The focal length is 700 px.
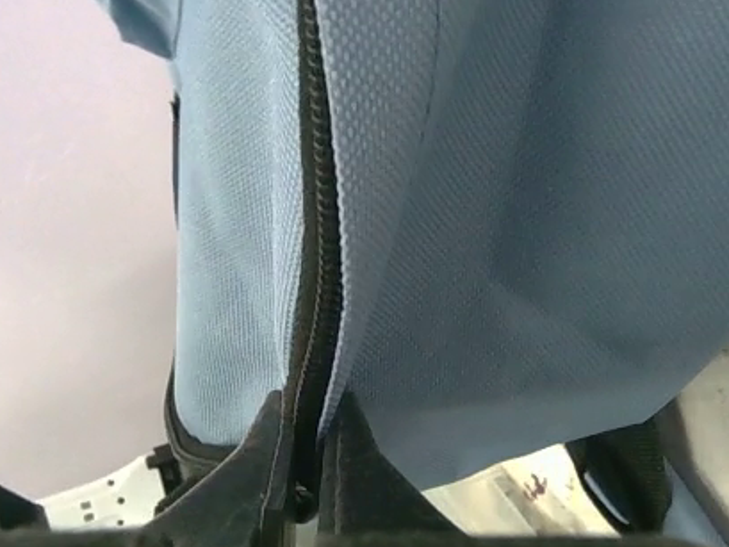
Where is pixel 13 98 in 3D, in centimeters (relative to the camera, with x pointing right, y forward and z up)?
(-37.2, 73.7, 18.5)

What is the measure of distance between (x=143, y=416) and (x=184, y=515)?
86.4cm

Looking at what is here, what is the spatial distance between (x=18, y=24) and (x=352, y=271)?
75.5 centimetres

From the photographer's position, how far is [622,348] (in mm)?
151

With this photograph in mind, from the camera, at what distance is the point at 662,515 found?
0.217 m

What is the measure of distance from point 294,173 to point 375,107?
17 millimetres

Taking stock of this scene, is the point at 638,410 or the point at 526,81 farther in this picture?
the point at 638,410

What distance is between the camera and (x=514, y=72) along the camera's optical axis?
4.54 inches

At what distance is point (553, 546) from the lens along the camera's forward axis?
0.033 meters

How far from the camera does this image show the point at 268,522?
7.7 cm

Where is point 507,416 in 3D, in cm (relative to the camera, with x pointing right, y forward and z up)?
(3.3, 15.9, -3.3)

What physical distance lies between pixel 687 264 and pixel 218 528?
0.346 feet

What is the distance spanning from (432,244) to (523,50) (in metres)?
0.035

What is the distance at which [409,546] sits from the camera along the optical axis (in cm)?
3.3

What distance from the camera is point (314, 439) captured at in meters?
0.109

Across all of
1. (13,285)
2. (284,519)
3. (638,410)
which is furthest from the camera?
(13,285)

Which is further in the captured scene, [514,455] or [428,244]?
[514,455]

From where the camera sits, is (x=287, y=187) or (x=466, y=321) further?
(x=466, y=321)

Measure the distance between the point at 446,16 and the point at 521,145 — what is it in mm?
37

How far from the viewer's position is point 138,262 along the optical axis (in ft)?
2.728

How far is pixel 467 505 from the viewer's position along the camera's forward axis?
347 mm

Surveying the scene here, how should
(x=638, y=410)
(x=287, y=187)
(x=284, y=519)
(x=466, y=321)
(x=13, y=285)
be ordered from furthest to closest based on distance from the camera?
(x=13, y=285) → (x=638, y=410) → (x=466, y=321) → (x=287, y=187) → (x=284, y=519)

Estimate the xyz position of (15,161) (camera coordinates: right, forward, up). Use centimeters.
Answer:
(-38.0, 75.4, 12.2)
